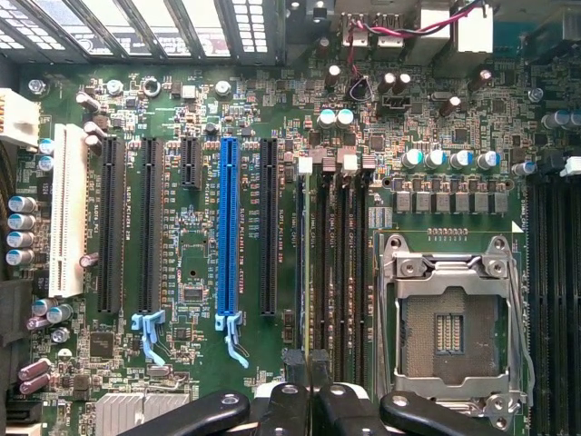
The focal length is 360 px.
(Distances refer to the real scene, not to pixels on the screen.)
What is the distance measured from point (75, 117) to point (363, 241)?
16.9 centimetres

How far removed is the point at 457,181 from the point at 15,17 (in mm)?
225

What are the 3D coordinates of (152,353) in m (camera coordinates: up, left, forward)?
(-0.064, 0.067, 0.174)

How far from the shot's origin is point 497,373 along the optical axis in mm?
187

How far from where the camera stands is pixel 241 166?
0.631 feet

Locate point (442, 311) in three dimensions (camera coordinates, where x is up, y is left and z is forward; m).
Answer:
(-0.047, -0.081, 0.188)

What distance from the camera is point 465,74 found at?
0.19 m

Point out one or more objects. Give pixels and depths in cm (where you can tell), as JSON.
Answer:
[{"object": "ram", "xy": [306, 262]}, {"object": "empty processor socket", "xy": [454, 319], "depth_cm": 18.8}]

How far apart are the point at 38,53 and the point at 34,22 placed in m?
0.03

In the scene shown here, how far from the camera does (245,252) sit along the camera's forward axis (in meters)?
0.19

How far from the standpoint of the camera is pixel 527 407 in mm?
189

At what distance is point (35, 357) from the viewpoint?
0.19 meters

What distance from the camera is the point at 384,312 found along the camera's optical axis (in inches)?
7.31

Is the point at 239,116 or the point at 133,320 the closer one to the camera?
the point at 133,320

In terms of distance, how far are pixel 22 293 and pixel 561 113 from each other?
0.29 metres

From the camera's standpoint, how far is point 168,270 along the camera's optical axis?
190mm
